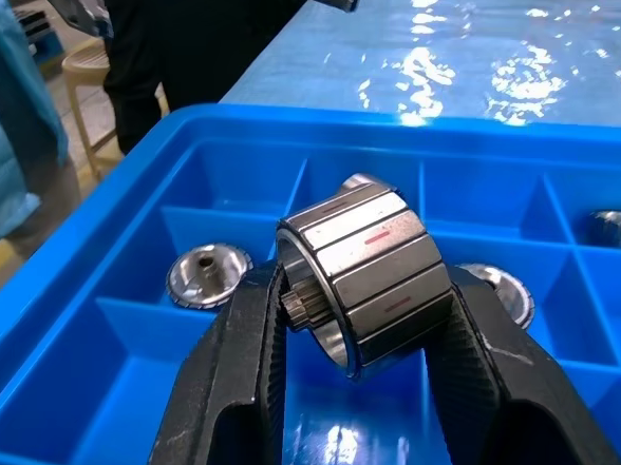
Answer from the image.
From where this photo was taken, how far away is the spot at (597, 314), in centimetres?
The depth is 13.1cm.
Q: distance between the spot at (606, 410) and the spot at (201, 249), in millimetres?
About 140mm, straight-line.
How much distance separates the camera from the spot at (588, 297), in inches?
5.4in.
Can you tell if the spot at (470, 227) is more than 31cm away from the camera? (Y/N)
N
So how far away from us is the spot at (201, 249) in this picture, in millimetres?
The spot at (201, 249) sits about 163mm away.
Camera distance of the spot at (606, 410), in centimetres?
The spot at (606, 410) sits about 11.8cm away.
